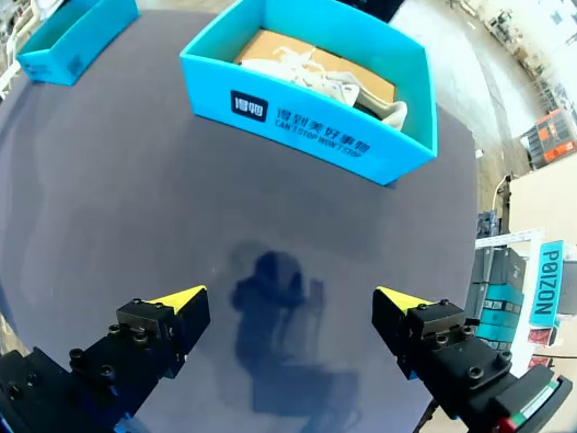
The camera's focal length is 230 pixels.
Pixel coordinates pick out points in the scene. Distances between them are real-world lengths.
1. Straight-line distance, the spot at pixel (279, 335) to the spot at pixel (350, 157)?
I get 29.7 centimeters.
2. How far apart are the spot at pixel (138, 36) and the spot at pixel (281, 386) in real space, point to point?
Around 83.0 centimeters, point to point.
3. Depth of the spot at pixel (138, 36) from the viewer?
The depth is 36.1 centimeters.
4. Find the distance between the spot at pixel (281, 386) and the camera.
I'd say 30.2 centimeters.
